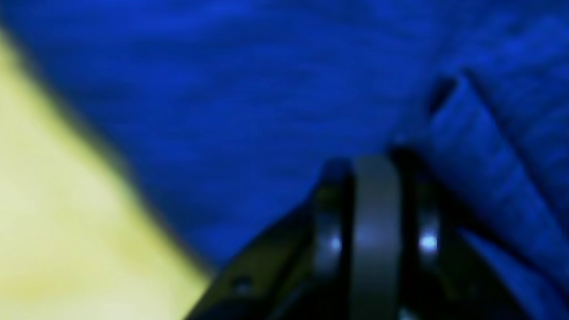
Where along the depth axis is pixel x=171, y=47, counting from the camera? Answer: around 14.6 centimetres
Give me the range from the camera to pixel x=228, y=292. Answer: around 8.5 centimetres
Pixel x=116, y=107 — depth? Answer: around 14.3 centimetres
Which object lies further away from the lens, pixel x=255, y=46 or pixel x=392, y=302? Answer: pixel x=255, y=46
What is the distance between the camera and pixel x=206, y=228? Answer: around 13.9 centimetres
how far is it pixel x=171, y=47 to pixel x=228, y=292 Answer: around 7.9 centimetres
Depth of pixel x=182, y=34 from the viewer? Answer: around 14.7 centimetres
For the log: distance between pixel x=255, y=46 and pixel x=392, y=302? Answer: around 8.2 centimetres
